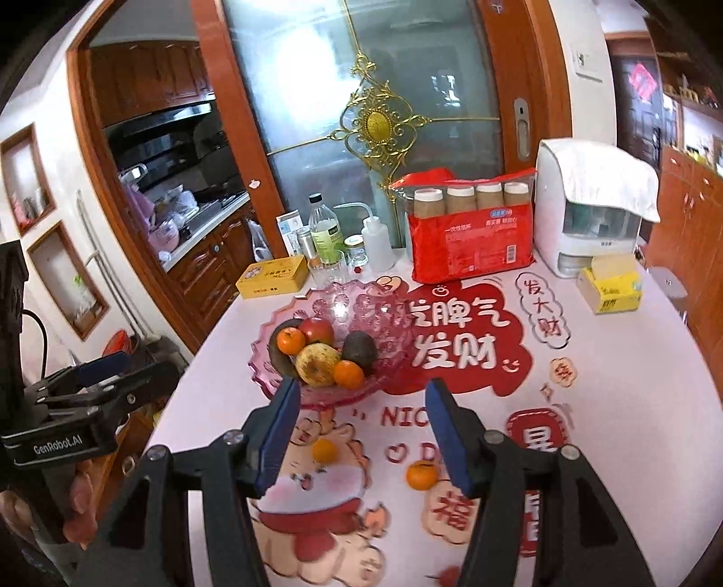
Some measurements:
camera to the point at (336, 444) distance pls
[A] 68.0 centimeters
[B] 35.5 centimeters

[B]

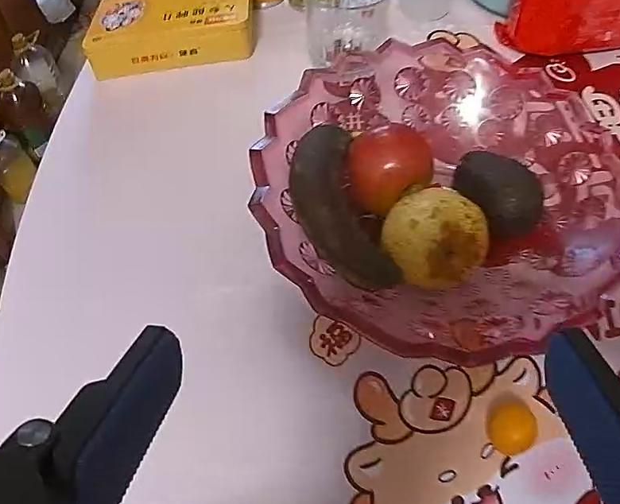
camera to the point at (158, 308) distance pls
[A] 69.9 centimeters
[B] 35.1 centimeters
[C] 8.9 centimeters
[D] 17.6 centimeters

[B]

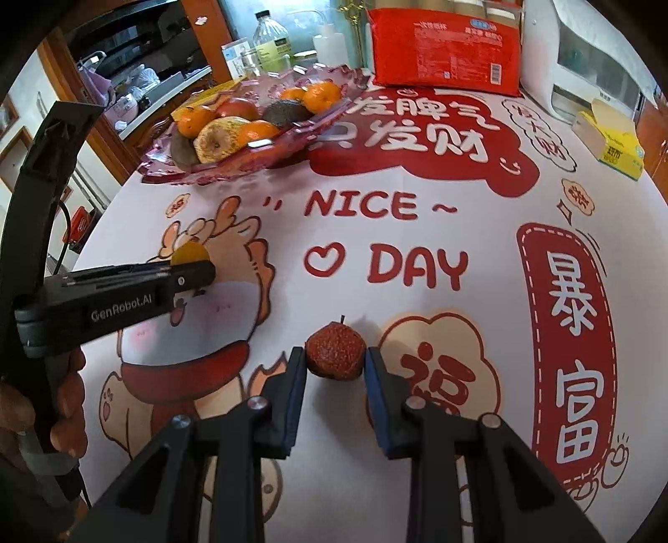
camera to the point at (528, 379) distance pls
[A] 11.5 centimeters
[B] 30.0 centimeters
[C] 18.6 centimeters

[A]

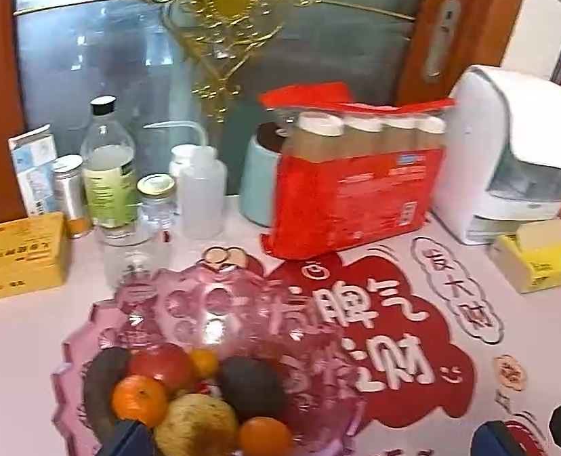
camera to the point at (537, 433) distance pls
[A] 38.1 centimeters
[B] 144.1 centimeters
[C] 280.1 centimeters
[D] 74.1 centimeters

[A]

